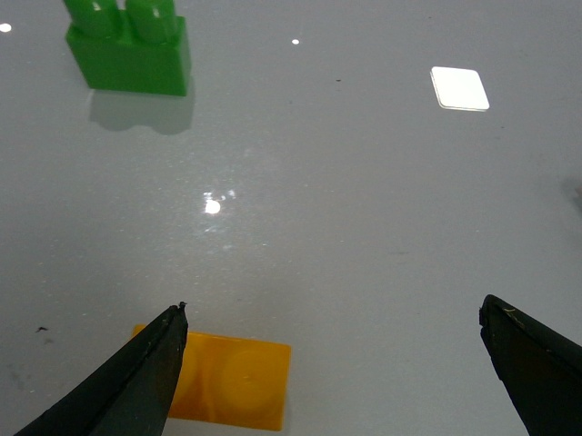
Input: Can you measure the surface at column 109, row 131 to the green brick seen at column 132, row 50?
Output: Around 52mm
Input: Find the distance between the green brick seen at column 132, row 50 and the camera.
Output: Around 210mm
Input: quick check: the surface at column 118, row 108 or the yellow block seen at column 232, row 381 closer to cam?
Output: The yellow block seen at column 232, row 381
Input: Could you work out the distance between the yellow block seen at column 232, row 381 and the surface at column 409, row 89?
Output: Around 258mm
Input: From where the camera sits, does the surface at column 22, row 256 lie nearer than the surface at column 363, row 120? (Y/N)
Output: Y
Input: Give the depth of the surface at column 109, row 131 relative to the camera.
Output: Around 231mm
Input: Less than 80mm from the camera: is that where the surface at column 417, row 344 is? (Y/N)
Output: N
